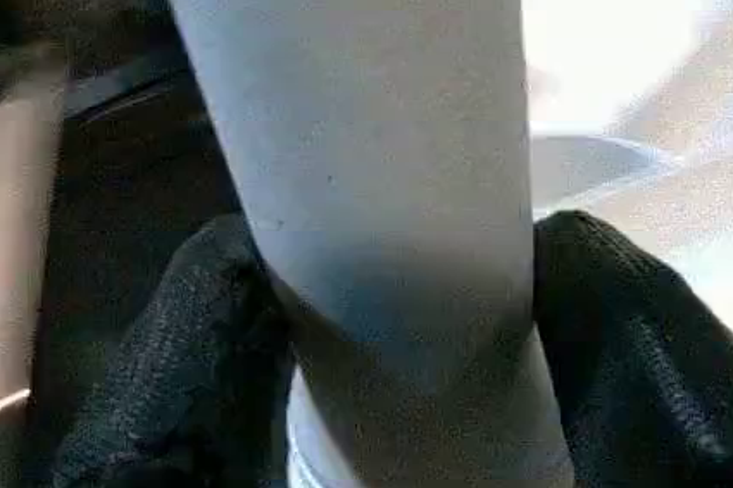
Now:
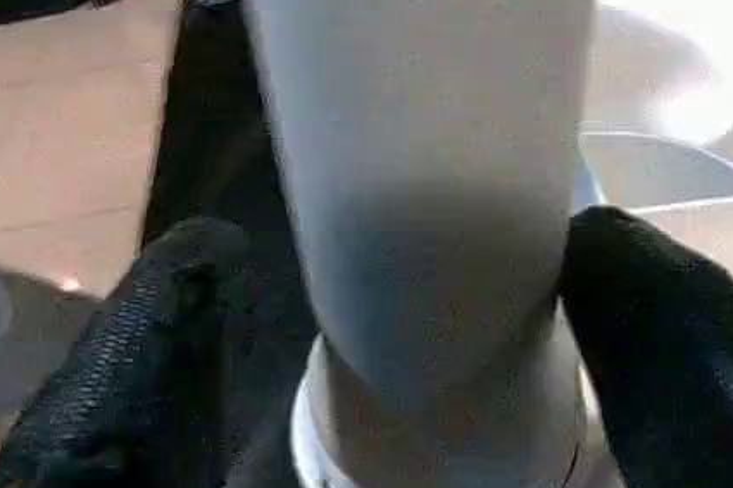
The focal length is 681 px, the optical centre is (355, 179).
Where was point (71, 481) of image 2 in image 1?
on the gripper
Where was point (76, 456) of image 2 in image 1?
on the gripper
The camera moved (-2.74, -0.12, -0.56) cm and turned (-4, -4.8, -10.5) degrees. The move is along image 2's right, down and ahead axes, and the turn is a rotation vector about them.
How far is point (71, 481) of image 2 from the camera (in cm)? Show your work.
Same point in image 1: it moves with the camera, so can't triangulate
Depth by eye ≈ 5.1 cm
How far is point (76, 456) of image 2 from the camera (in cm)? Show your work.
Same point in image 1: it moves with the camera, so can't triangulate
Depth by eye ≈ 5.2 cm
